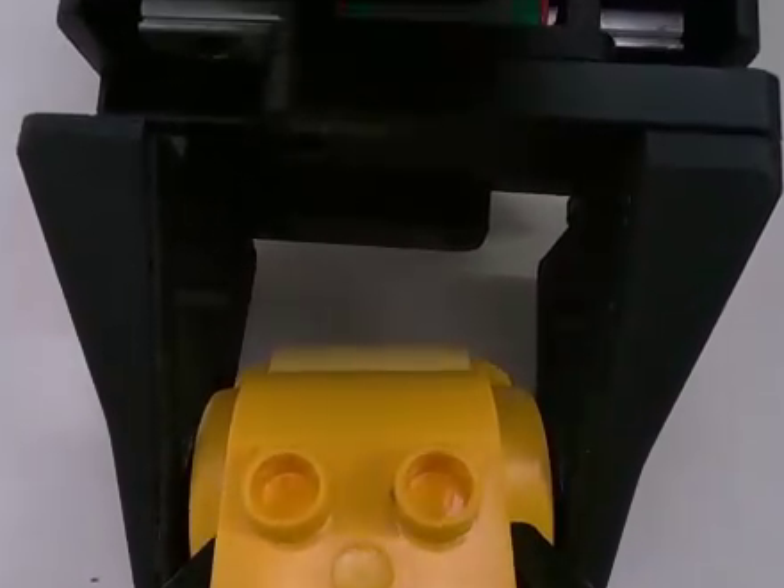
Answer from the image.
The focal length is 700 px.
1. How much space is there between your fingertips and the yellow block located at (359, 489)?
0.020 m from the fingertips.
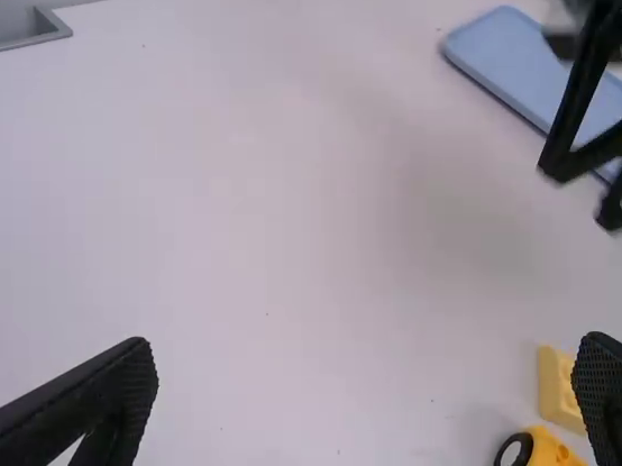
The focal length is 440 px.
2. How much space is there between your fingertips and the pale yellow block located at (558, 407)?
0.218 m from the fingertips.
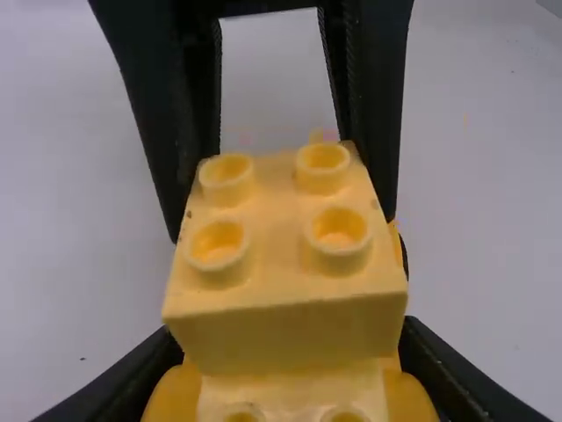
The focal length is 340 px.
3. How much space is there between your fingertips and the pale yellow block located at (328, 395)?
0.034 m from the fingertips.
